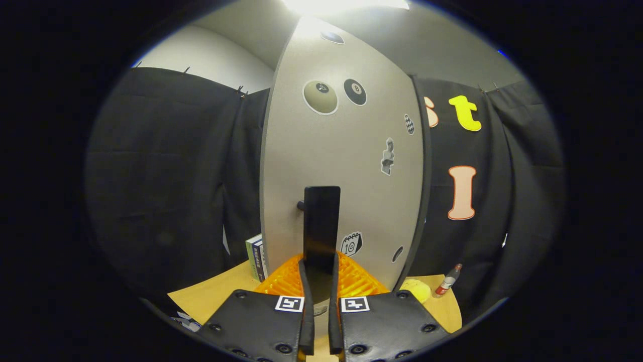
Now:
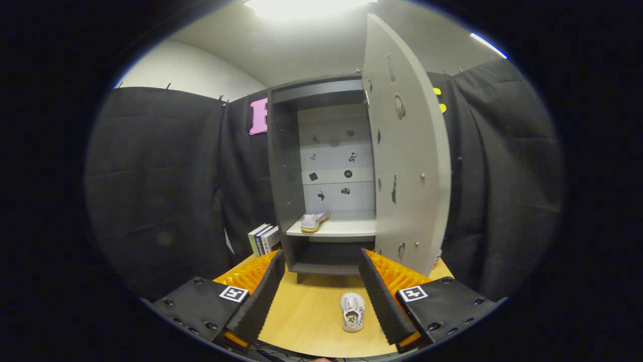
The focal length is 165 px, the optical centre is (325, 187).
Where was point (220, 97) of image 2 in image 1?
[239, 88]
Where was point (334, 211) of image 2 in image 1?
hidden
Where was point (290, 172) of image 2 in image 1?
hidden
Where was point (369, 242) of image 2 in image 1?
hidden
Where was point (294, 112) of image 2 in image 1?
hidden
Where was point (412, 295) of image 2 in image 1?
on the gripper
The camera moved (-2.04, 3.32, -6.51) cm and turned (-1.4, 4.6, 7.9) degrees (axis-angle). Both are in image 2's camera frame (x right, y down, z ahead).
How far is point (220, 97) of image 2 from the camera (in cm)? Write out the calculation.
Match in image 1: (239, 88)
Lens distortion: too large to triangulate
Depth: about 89.0 cm
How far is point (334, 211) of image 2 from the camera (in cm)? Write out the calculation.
Match in image 1: hidden, so can't triangulate
Depth: about 80.6 cm
